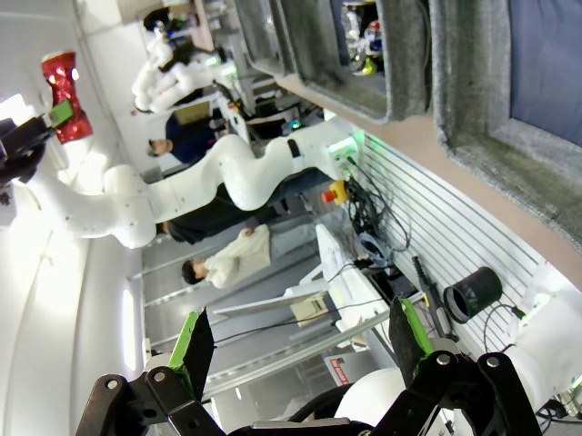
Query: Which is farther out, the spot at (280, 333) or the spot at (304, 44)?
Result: The spot at (280, 333)
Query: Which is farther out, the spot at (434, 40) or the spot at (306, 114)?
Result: The spot at (306, 114)
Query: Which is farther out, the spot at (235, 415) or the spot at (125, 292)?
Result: The spot at (125, 292)
